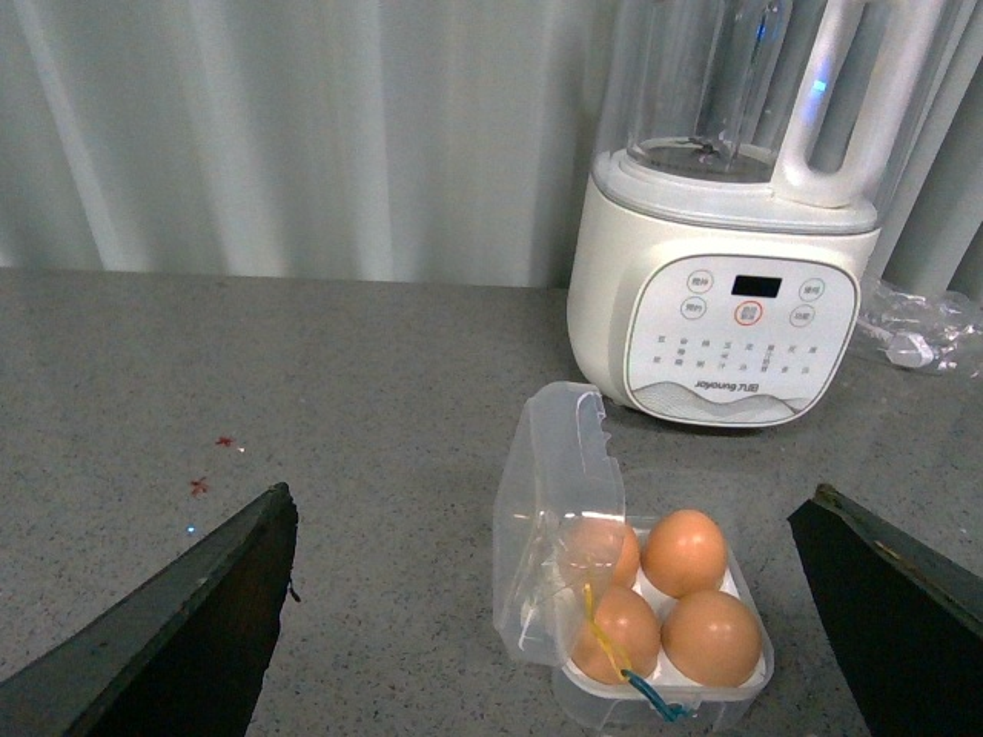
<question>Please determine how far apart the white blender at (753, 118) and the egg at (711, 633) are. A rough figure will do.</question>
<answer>The distance is about 38 centimetres.</answer>
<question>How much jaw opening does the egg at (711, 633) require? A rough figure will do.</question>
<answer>Roughly 4 centimetres.</answer>
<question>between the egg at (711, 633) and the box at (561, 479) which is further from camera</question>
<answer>The egg is deeper.</answer>
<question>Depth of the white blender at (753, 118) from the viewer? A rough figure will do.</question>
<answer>About 46 centimetres.</answer>
